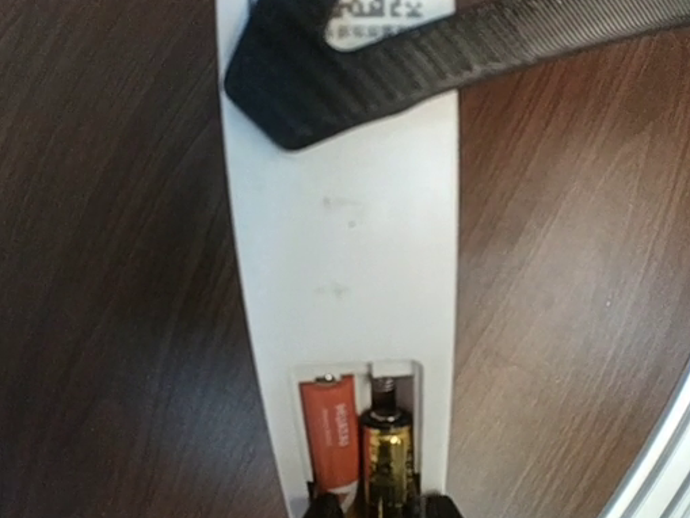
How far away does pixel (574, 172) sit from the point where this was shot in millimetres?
It's roughly 199mm from the lens.

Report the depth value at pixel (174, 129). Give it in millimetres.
Close to 214mm.

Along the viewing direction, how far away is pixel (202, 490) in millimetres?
Maybe 216mm.

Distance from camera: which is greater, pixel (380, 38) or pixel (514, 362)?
Pixel (514, 362) sits farther back.

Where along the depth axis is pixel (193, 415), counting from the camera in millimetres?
Estimated at 215mm.

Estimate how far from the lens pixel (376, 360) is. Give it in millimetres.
Roughly 76mm.

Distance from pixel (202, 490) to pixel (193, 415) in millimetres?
It's about 44mm.

